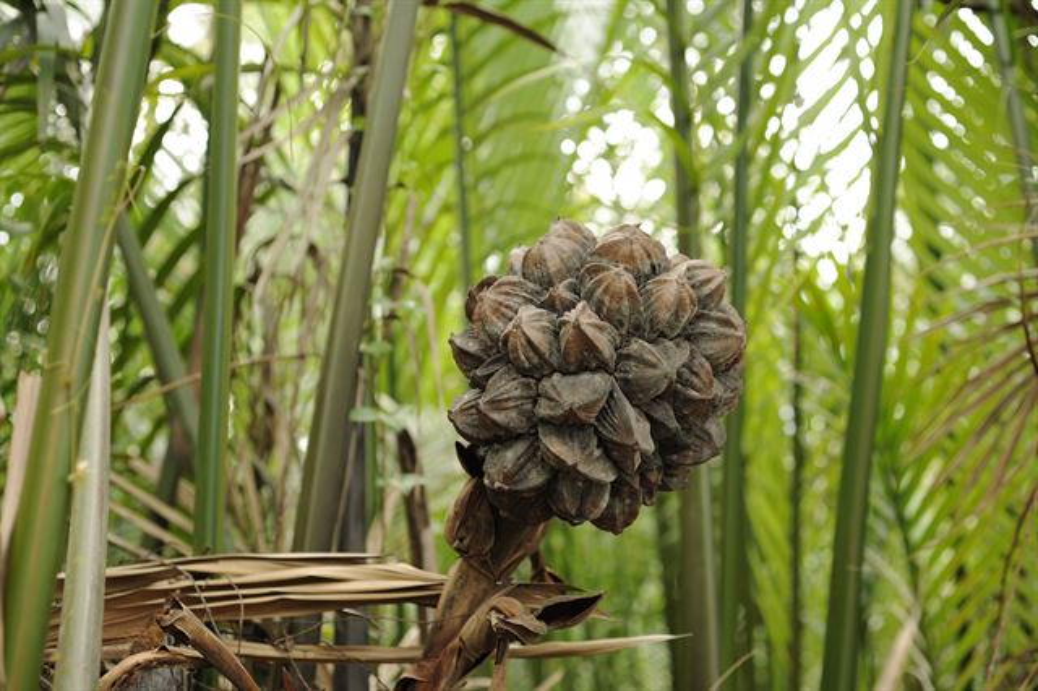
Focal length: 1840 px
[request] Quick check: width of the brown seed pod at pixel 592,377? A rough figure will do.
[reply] Approximately 0.3 meters.
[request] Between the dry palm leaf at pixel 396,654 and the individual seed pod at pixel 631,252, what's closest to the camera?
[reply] The individual seed pod.
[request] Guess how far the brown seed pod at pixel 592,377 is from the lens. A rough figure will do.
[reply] Approximately 1.6 meters.
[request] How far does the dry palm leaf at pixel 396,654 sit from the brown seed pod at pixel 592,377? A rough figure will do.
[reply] Approximately 0.5 meters.
